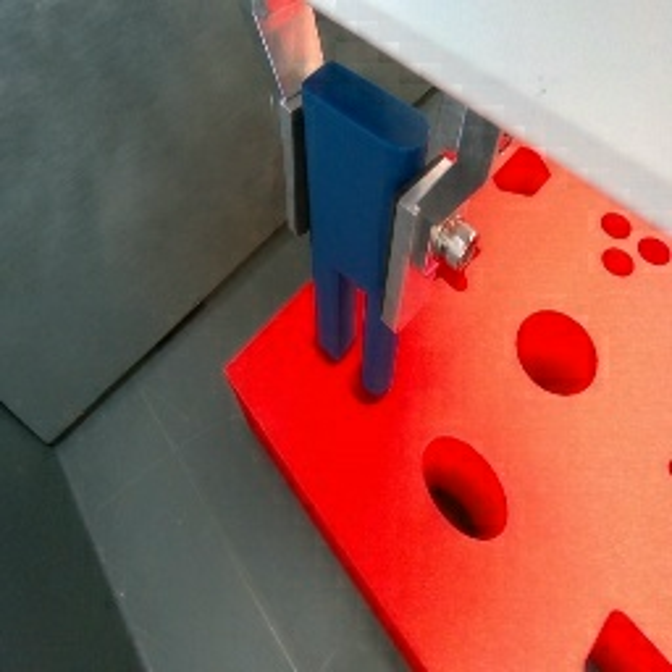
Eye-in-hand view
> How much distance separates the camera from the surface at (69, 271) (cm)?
24.5 cm.
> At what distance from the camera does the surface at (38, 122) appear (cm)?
23.2 cm.
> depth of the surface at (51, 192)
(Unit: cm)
23.8 cm.
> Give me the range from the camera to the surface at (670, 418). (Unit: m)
0.172 m.
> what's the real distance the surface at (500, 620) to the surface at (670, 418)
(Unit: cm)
10.0 cm.
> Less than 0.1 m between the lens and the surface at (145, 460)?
No.
